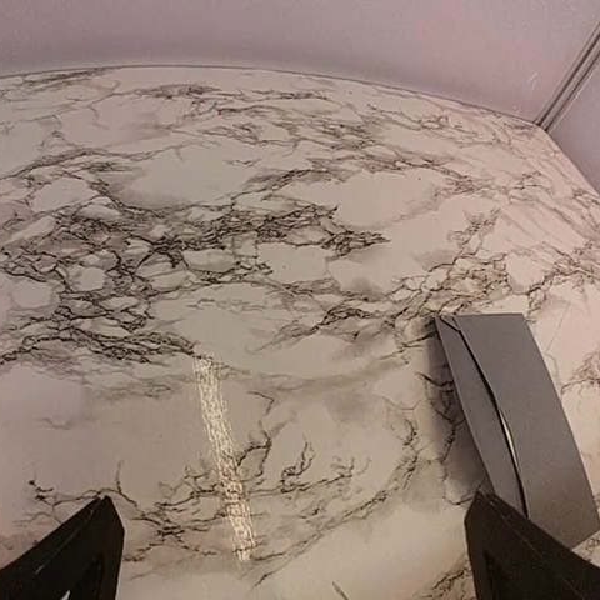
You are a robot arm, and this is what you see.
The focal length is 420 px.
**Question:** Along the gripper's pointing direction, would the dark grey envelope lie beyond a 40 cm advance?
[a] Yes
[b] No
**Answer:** [b]

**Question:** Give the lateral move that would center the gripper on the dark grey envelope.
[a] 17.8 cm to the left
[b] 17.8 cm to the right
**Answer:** [b]

